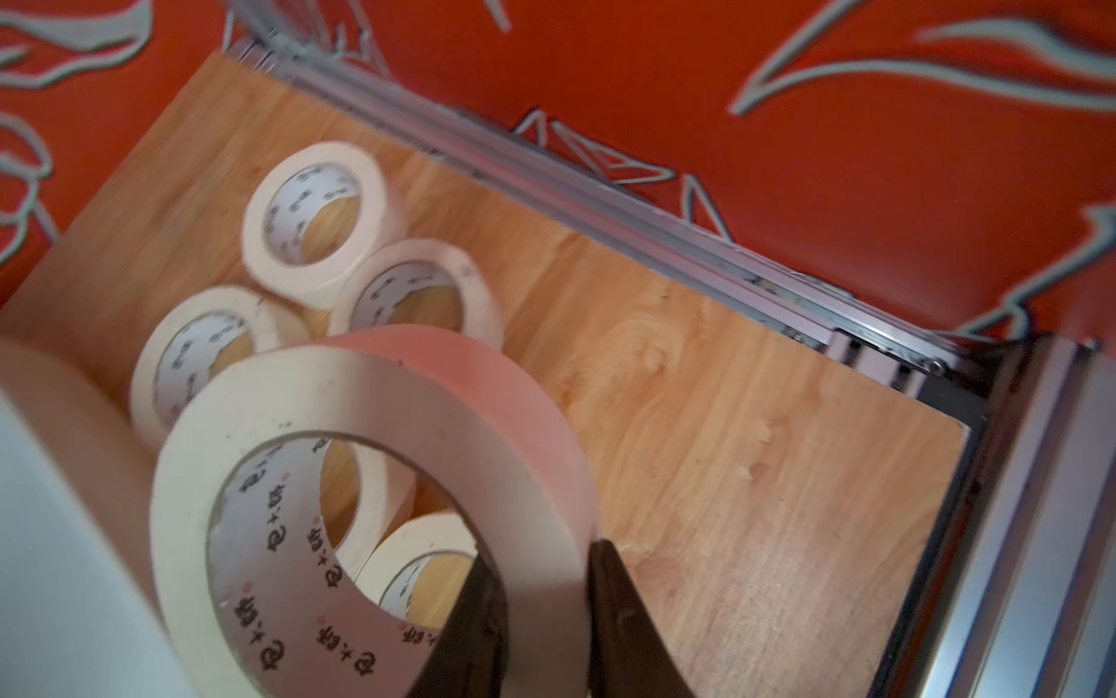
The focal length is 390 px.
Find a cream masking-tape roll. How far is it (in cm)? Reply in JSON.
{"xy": [327, 173], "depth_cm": 31.7}
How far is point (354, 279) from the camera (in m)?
0.277
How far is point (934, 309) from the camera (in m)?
0.254
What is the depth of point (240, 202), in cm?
36.1
